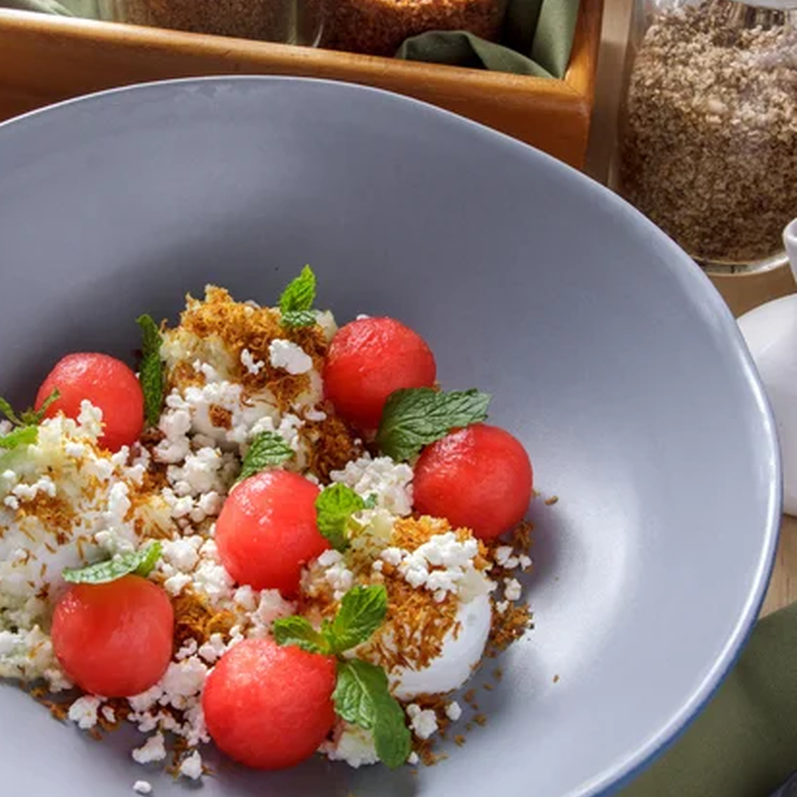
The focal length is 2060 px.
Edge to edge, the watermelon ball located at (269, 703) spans 3.0 cm.
